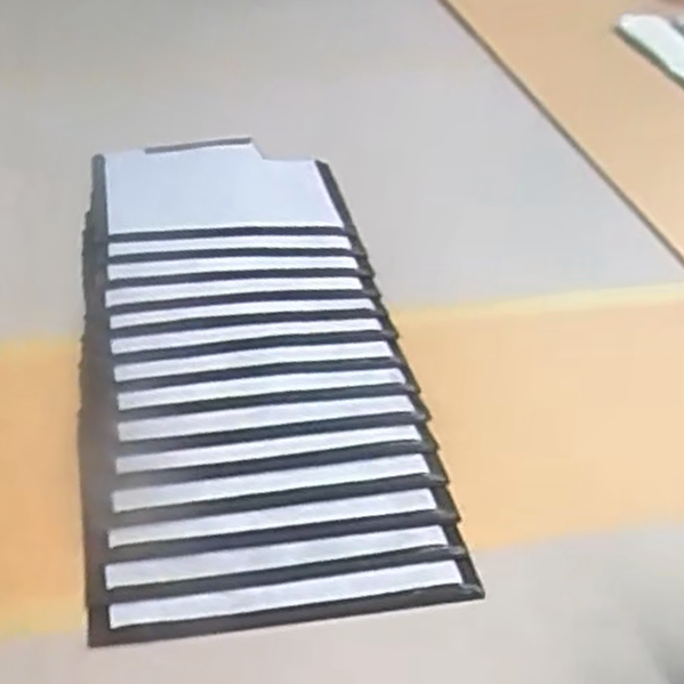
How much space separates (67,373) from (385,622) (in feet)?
0.71

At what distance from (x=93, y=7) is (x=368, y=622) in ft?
2.79

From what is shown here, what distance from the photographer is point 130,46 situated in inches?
41.80

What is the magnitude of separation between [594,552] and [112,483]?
228 millimetres

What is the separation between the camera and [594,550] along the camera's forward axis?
1.396ft

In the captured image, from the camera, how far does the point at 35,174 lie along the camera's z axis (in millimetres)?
1207

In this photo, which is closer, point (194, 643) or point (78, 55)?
point (194, 643)

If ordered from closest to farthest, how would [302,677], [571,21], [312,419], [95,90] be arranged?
[302,677] → [312,419] → [571,21] → [95,90]

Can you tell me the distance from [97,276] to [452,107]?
0.47 metres

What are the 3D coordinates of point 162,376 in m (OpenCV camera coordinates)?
(-0.096, 0.019, 0.473)

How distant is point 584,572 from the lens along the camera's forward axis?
41.6cm

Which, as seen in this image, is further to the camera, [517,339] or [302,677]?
[517,339]

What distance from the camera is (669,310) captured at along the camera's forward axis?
0.56 metres

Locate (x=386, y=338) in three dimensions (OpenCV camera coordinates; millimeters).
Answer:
(24, -1, 521)

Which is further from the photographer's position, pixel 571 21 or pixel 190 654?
pixel 571 21

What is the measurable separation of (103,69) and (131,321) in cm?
67.8

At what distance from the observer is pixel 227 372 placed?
482 millimetres

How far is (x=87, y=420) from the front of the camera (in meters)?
0.45

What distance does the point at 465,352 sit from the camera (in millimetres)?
552

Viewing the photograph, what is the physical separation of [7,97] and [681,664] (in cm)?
104.1

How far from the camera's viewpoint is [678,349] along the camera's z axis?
0.53 m

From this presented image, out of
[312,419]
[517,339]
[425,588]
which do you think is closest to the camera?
[425,588]

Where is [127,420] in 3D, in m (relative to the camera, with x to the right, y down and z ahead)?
(-0.109, 0.040, 0.449)
